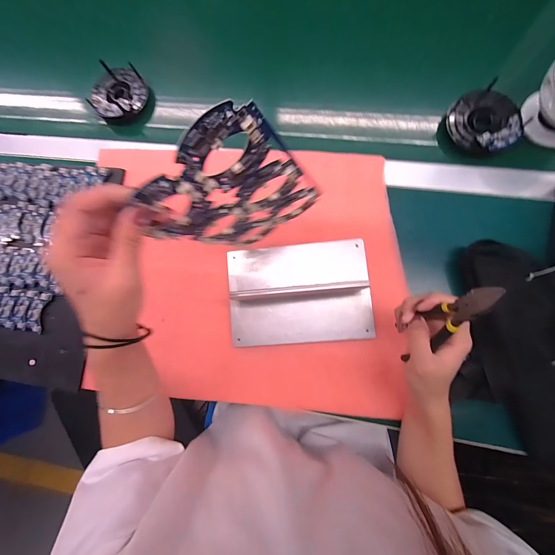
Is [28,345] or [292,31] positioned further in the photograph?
[292,31]

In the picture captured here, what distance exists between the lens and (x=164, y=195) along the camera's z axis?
0.20 metres

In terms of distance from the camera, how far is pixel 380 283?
0.37m

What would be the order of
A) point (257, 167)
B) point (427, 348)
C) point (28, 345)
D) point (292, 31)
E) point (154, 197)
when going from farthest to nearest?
point (292, 31) > point (28, 345) > point (427, 348) > point (257, 167) > point (154, 197)

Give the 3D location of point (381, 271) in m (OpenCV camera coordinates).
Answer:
(0.151, -0.009, 0.371)

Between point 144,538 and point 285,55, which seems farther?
point 285,55

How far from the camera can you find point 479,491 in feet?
1.58

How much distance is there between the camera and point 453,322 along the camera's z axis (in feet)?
0.75

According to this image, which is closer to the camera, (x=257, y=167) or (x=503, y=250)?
(x=257, y=167)

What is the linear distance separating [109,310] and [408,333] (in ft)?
0.92

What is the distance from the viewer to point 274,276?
38.6 cm

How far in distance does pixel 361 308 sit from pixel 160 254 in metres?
0.31

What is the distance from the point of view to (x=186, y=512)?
219mm

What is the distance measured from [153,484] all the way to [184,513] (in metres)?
0.04

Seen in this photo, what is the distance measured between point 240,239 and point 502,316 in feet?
1.18

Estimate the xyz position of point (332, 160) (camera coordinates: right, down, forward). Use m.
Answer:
(0.085, -0.180, 0.397)

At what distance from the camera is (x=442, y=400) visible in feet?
0.90

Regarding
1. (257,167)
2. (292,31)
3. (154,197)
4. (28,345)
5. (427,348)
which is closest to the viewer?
(154,197)

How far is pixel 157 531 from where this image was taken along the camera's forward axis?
19.7 centimetres

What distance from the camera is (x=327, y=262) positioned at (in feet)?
1.24

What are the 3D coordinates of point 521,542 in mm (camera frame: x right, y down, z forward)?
(254, 275, 267)

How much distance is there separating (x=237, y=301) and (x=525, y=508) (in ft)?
1.93

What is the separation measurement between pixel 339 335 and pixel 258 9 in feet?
4.02
